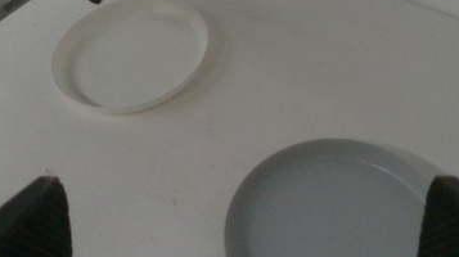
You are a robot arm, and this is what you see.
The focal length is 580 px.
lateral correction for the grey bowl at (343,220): Right
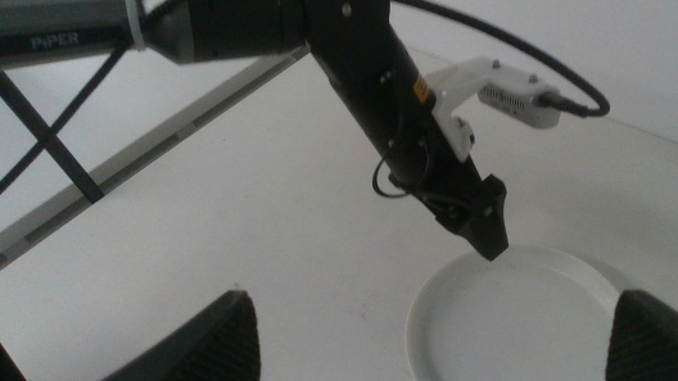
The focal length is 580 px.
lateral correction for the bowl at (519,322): Right
